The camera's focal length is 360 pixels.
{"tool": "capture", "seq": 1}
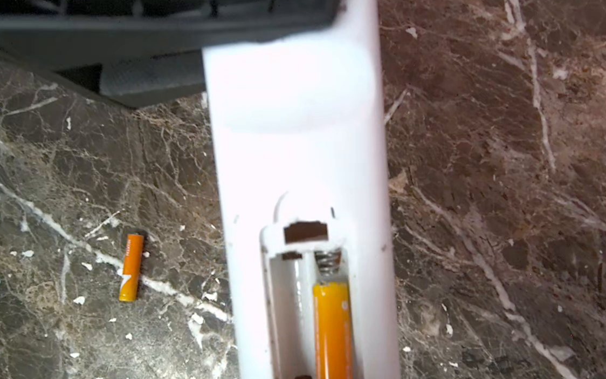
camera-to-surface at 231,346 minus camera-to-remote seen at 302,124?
13.3 cm.
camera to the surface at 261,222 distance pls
10.0 cm.
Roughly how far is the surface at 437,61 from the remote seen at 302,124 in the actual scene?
19.7 cm.
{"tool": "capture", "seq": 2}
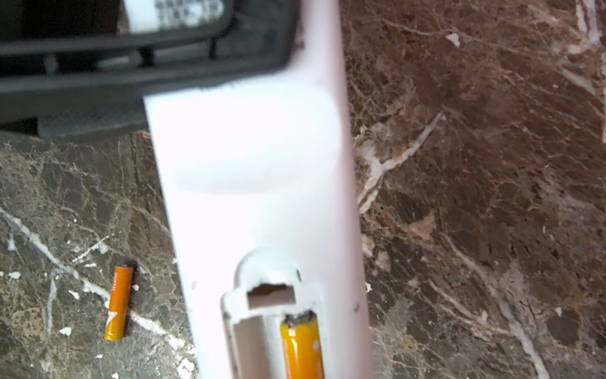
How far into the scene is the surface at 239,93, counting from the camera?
8.6 cm.
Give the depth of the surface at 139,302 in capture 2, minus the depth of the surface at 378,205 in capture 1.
12.8 cm.
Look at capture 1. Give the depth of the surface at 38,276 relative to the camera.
26.4 cm.
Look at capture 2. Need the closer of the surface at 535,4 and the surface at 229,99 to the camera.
The surface at 229,99.
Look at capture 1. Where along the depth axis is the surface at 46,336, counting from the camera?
25.3 cm.
